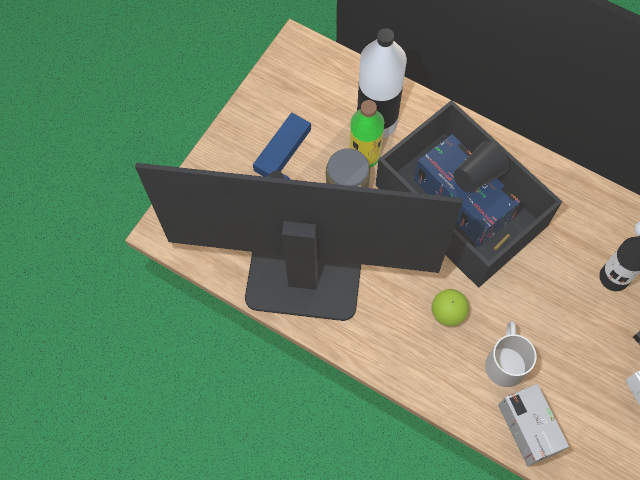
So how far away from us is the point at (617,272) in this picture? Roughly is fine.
roughly 1.7 m
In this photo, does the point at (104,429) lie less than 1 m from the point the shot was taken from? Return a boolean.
false
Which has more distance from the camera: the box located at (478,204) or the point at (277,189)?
the box located at (478,204)
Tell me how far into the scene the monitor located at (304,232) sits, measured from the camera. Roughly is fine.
roughly 1.5 m
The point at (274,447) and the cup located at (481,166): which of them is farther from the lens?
the point at (274,447)
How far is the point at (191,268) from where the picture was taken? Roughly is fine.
roughly 1.8 m
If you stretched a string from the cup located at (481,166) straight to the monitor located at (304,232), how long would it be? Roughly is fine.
roughly 0.4 m
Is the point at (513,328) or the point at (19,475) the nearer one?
the point at (513,328)
